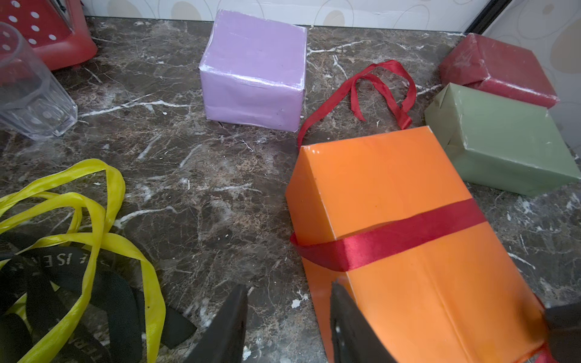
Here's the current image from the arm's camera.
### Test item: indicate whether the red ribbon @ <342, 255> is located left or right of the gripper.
Right

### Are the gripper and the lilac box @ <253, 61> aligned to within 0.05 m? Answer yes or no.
No

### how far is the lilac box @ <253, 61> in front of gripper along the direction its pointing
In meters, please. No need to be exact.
0.23 m

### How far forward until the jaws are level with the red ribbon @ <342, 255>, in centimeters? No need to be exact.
4 cm

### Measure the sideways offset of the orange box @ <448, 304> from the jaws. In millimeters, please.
Right by 107 mm

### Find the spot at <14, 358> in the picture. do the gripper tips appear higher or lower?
Higher

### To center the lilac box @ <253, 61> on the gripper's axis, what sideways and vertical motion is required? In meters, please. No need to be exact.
Left by 0.04 m; up by 0.10 m

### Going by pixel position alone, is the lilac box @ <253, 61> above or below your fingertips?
Above

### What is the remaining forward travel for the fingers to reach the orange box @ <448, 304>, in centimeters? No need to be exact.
2 cm

